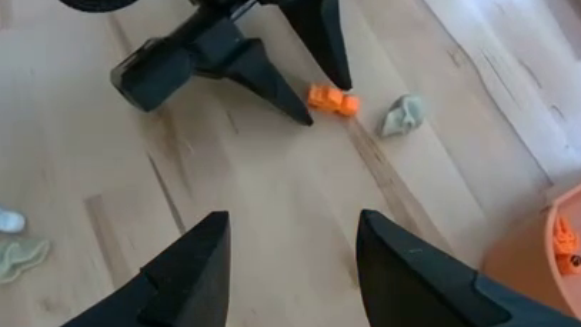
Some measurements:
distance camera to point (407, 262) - 8.1 cm.
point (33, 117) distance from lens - 26.8 cm.
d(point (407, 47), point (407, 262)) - 27.5 cm.
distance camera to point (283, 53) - 31.2 cm.
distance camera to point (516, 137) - 32.1 cm.
